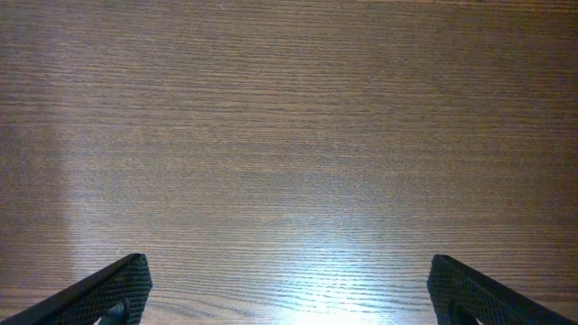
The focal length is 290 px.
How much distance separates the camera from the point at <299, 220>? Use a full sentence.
The photo places the point at <299, 220> at a depth of 25.6 centimeters.
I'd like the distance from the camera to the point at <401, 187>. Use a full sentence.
The distance from the camera to the point at <401, 187> comes out to 25.7 centimeters.
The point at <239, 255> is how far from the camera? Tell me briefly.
The depth at the point at <239, 255> is 25.7 centimeters.
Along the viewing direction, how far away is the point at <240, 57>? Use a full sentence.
The point at <240, 57> lies at roughly 23.5 centimeters from the camera.
